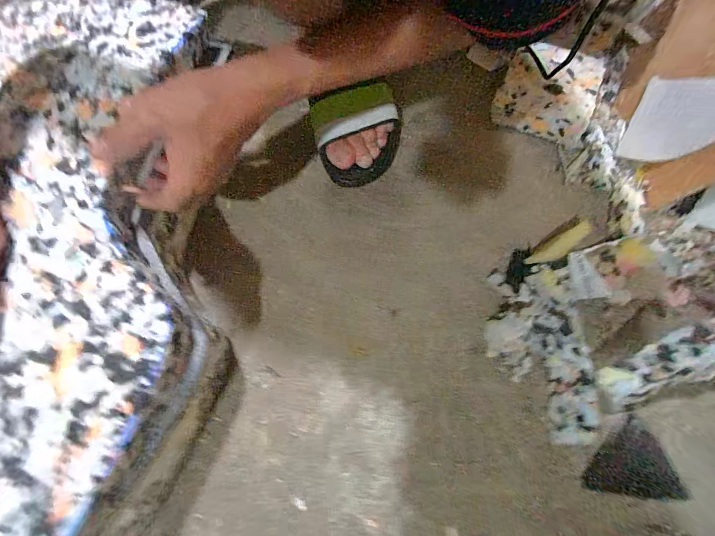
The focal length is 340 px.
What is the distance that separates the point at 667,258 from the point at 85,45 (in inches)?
24.30

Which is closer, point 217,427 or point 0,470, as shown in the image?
point 0,470

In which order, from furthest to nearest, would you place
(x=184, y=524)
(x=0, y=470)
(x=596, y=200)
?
(x=596, y=200) > (x=184, y=524) > (x=0, y=470)

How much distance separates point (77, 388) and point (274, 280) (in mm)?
190

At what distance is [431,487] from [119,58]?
1.653 ft

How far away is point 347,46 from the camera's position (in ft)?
0.863

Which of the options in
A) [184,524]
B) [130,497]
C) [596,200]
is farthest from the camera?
[596,200]

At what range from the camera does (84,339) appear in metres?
0.245

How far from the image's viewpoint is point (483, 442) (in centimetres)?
31.6

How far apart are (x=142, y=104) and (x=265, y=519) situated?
13.38 inches

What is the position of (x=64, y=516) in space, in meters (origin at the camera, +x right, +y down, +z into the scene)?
(-0.180, 0.153, 0.207)

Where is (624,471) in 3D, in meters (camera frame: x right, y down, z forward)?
(0.233, 0.177, 0.293)

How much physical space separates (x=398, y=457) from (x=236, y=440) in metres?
0.152

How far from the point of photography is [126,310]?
0.822 ft

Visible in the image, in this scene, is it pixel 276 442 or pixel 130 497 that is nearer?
pixel 130 497

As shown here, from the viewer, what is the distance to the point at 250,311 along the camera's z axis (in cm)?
36.3

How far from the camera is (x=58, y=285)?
25.9cm

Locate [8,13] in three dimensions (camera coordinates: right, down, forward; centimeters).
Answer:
(-39.3, -28.5, 37.8)

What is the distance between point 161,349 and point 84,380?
0.180ft

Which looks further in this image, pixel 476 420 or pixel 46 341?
pixel 476 420

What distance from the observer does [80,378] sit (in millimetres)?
235

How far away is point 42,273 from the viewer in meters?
0.263

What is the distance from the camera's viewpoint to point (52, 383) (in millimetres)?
235
